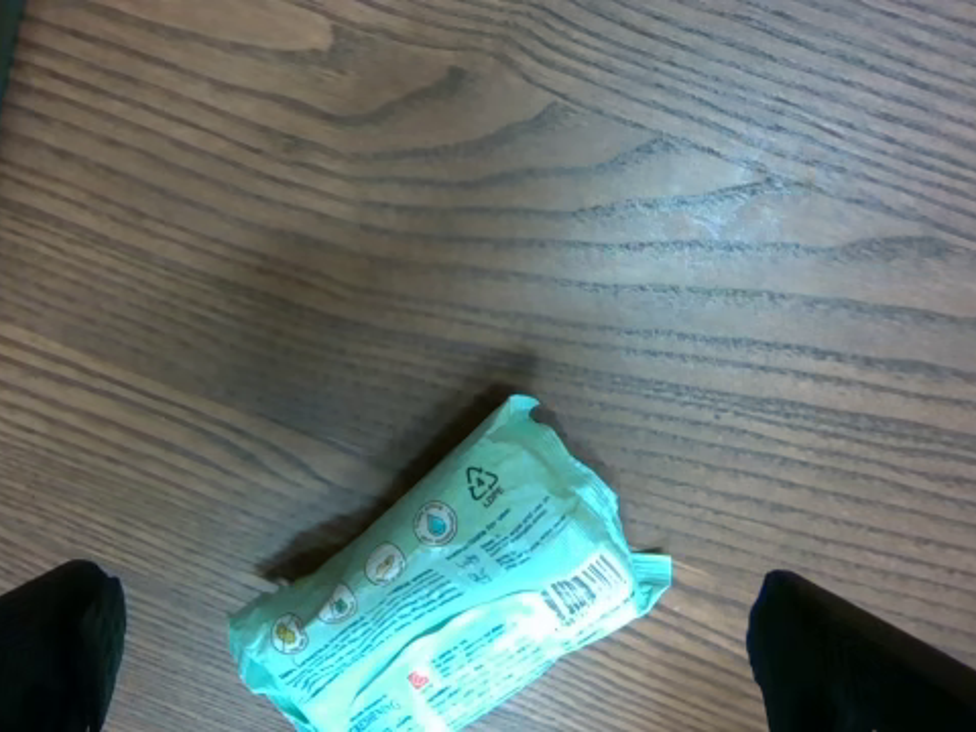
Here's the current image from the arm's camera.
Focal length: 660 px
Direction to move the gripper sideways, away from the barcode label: left.
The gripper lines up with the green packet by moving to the right.
